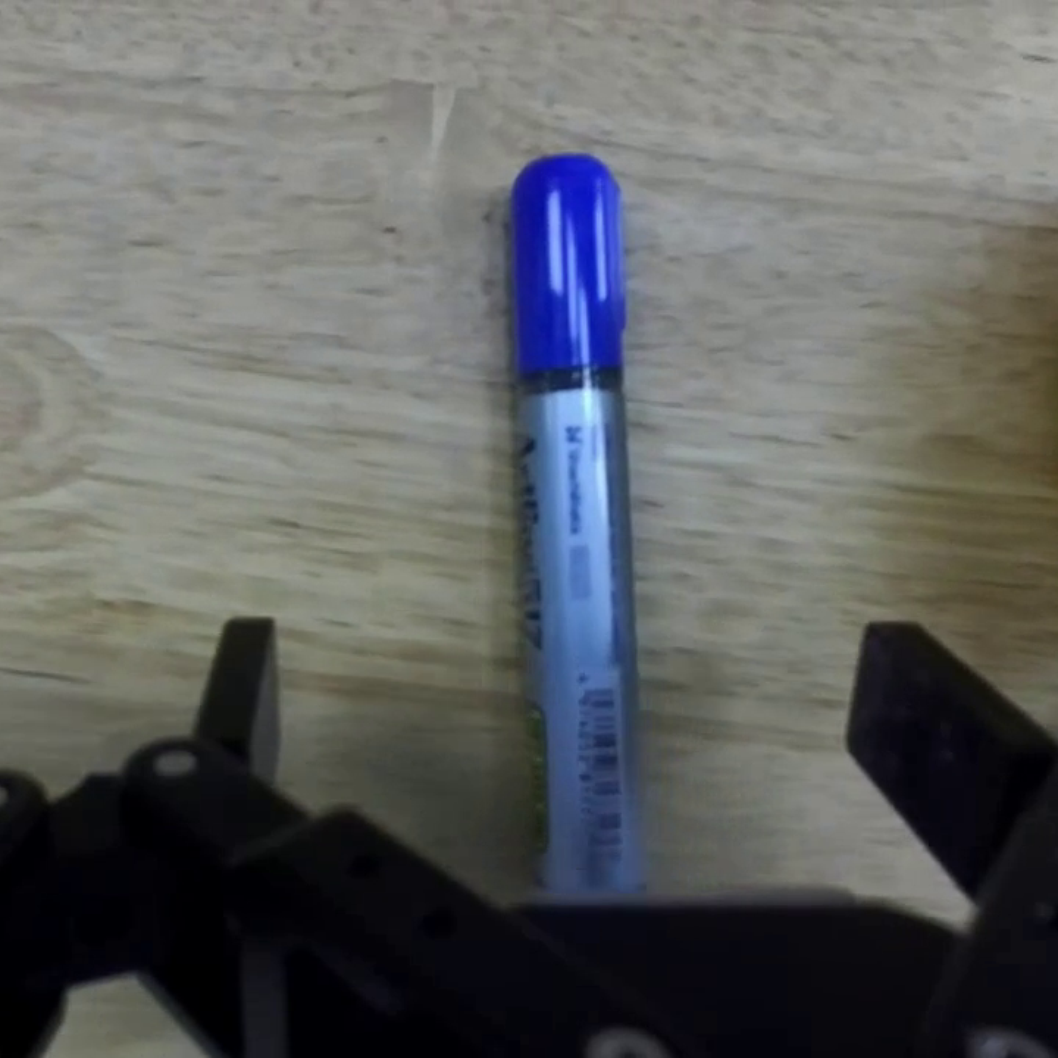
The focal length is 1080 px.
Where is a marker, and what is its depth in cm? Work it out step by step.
Pixel: (563, 207)
Edge pixels: (520, 527), (628, 523)
Size in pixels = √((628 − 520)² + (527 − 523)²) = 108 px
True size ≈ 1.8 cm
Distance from the camera = focal length × true size / size in pixels = 1080 × 1.8 / 108 = 18.0 cm
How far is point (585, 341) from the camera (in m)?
0.175
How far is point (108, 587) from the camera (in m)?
0.188
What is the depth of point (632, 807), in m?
0.177
